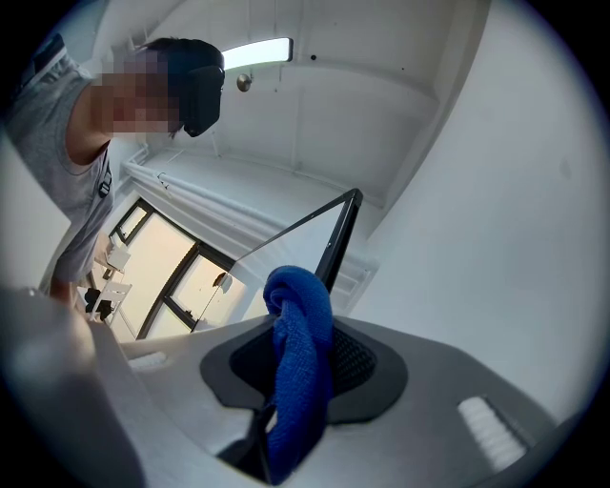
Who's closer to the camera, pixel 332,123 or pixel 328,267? pixel 328,267
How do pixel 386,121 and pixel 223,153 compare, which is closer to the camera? pixel 386,121
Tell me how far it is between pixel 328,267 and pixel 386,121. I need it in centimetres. about 188 cm
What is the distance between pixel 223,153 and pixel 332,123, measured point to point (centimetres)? about 207 cm
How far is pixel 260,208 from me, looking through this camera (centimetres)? about 168 cm
